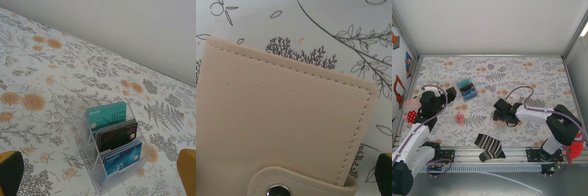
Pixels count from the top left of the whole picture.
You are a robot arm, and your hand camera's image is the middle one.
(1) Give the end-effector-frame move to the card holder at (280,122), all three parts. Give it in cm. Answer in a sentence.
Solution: Relative to the jaws and in their own frame, the card holder at (280,122) is 0.1 centimetres to the left, 2.6 centimetres up and 0.3 centimetres back.
